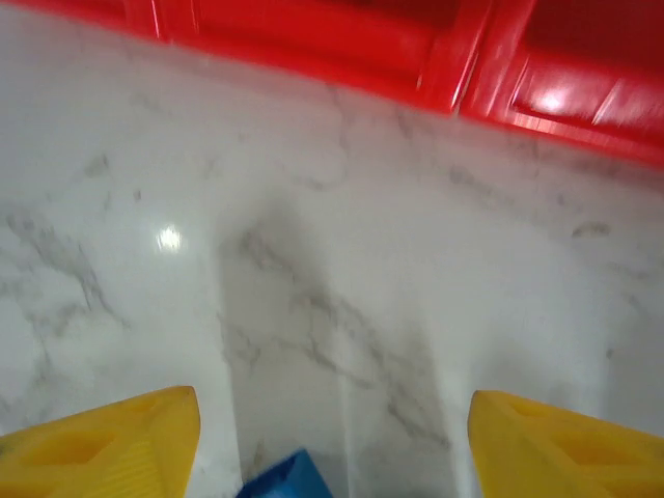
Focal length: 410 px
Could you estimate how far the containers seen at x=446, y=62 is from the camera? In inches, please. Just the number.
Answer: 5.5
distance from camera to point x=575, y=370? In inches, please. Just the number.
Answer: 6.4
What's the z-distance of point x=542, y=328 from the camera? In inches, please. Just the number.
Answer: 6.6
